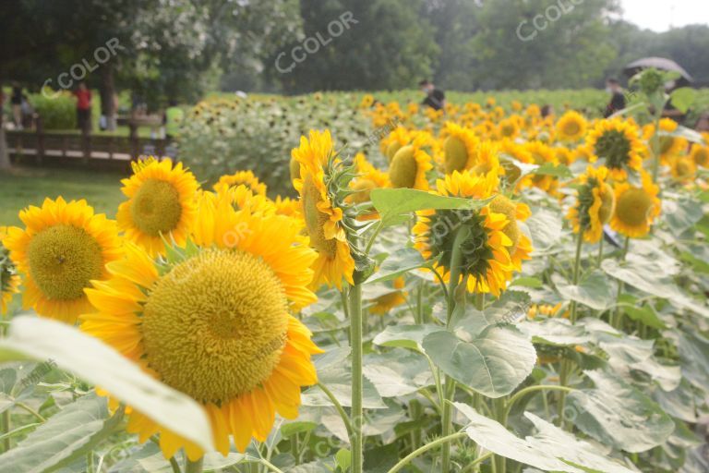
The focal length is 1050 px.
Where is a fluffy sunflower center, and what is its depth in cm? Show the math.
Position in the image: (215, 325)
Edges: (174, 386), (259, 259)
Size in pixels = √((259 - 174)² + (386 - 259)²) = 153 px
Actual size ≈ 16.1 cm
Depth = focal length × actual size / size in pixels = 1050 × 16.1 / 153 = 110.5 cm
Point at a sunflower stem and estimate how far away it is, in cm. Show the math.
Position in the image: (576, 272)
Edges: (571, 322), (580, 230)
Size in pixels = √((580 - 571)² + (322 - 230)²) = 92 px
Actual size ≈ 18.6 cm
Depth = focal length × actual size / size in pixels = 1050 × 18.6 / 92 = 212.3 cm
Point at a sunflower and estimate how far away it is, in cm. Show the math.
Position in the image: (214, 322)
Edges: (214, 195), (218, 450)
Size in pixels = √((218 - 214)² + (450 - 195)²) = 255 px
Actual size ≈ 27.2 cm
Depth = focal length × actual size / size in pixels = 1050 × 27.2 / 255 = 112.0 cm
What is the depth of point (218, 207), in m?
1.164
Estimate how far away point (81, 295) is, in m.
1.448
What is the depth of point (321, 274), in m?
1.341
